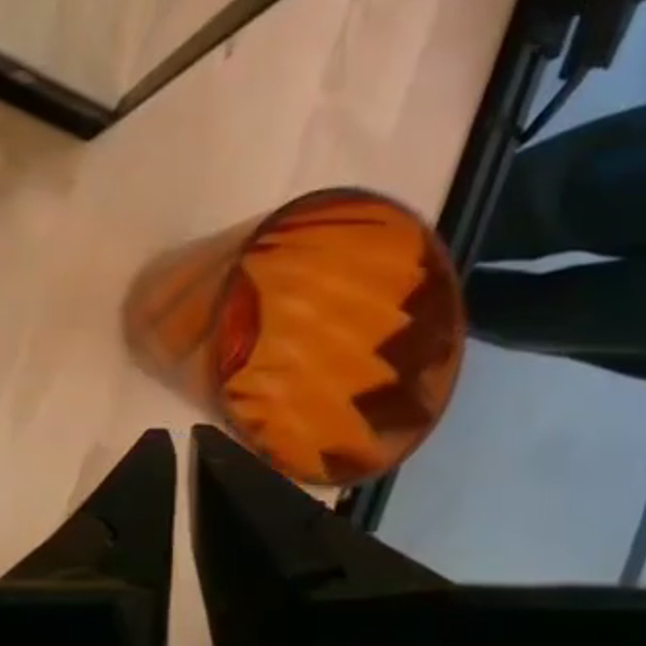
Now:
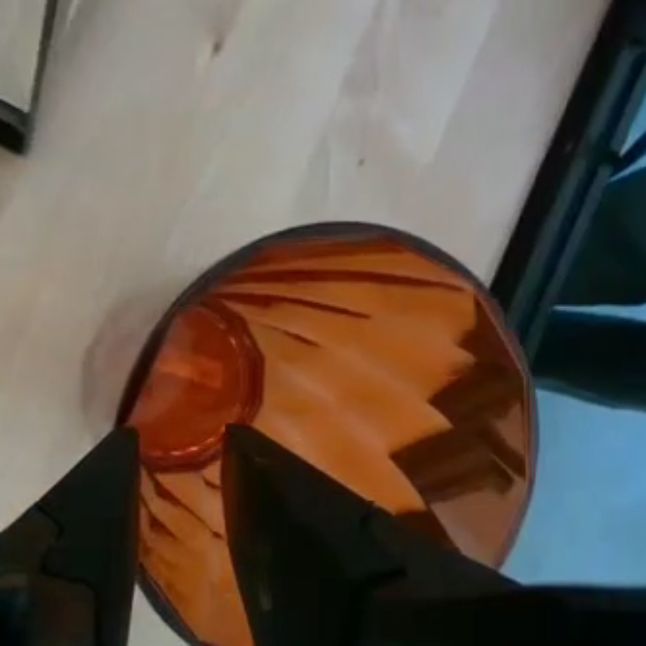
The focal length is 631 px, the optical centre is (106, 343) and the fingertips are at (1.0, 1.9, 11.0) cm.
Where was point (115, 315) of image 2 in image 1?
[154, 266]
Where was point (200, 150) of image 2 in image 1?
[219, 133]
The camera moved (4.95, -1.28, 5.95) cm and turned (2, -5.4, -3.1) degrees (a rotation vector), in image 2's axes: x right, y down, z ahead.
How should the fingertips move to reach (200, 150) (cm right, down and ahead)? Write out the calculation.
Same point in image 1: (219, 133)
Lens distortion: small
With the camera's turn undone = (219, 133) rotated by (-2, 5.4, 3.1) degrees = (291, 161)
Shift in x = 291 - 200 = 91 px
Pixels from centre = 291 - 106 = 185 px
Depth = (focal length * move right - pixels from centre * move ahead) / shift = (631 * 4.95 - 185 * 5.95) / 91 = (3123.45 - 1100.75) / 91 = 2022.7 / 91 = 22.2 cm
Right of the camera = (x - centre x) * depth / focal length = (200 - 106) * 22.2 / 631 = 3.3 cm
Down from the camera = (y - centre y) * depth / focal length = (150 - 343) * 22.2 / 631 = -6.8 cm
From the fingertips = (right, down, depth) - fingertips = (3.3, -6.8, 22.2) - (1.0, 1.9, 11.0) = (2.3, -8.7, 11.2) cm
Between the fingers? no
